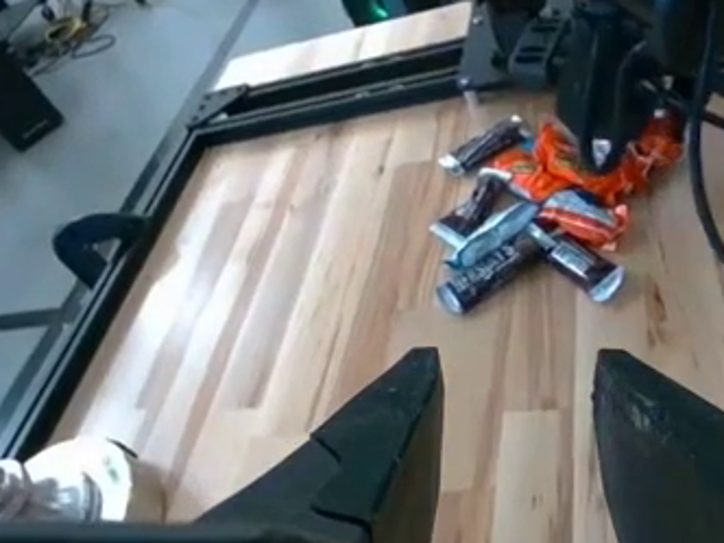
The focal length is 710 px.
- camera depth of the spot at pixel (212, 57): 336 cm
- the spot at pixel (443, 171) depth (from camera): 61 cm
- farther object (the spot at pixel (679, 3) | the spot at pixel (548, 465)): The spot at pixel (548, 465)
